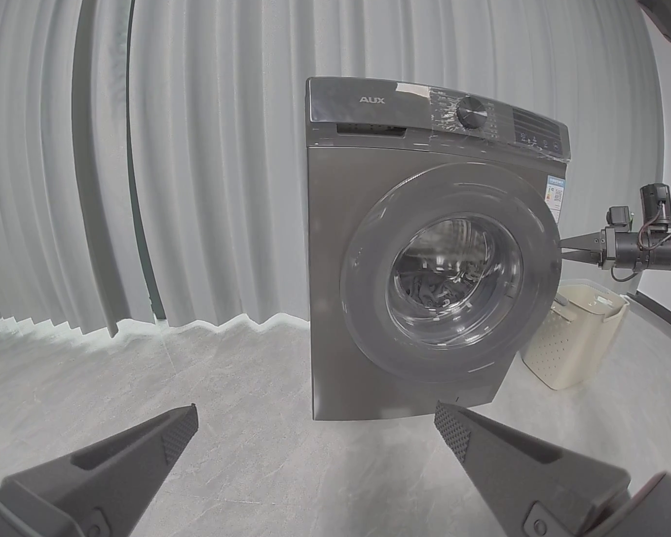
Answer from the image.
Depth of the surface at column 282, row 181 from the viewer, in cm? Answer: ~92.4 cm
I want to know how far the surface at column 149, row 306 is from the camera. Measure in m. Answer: ~0.989 m
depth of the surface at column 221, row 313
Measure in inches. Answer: ~42.8 in
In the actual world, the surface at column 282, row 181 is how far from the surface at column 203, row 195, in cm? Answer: ~32.2 cm
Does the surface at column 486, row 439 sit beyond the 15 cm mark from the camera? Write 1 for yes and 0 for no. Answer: 0
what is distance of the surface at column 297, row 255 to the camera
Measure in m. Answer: ~1.028 m
